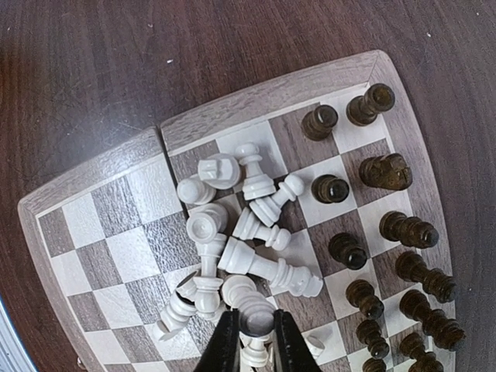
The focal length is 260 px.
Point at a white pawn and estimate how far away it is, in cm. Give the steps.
Pixel: (267, 207)
Edge pixels: (258, 217), (298, 177)
Apparent span = √((298 − 258)² + (217 − 177)²) = 57 px
Real span ≈ 2.7 cm
Distance from the camera = focal length × real span ÷ apparent span = 260 × 2.7 ÷ 57 = 12.3 cm
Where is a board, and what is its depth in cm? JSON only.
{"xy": [111, 247], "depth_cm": 14.4}
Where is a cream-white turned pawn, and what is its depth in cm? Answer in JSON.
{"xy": [257, 185], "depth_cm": 12.2}
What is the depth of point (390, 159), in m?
0.10
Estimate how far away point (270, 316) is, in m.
0.08
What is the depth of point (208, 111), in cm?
13.8
